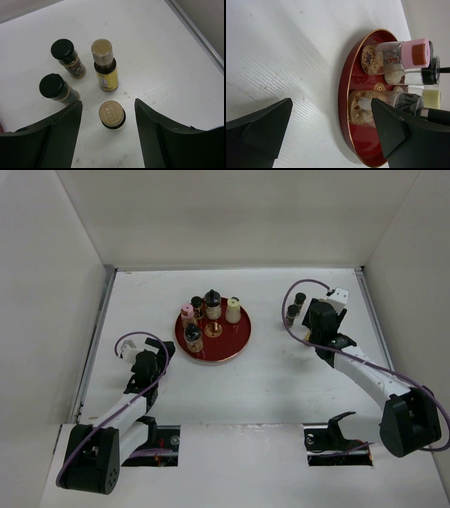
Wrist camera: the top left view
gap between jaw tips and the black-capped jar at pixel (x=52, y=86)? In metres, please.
Around 0.115 m.

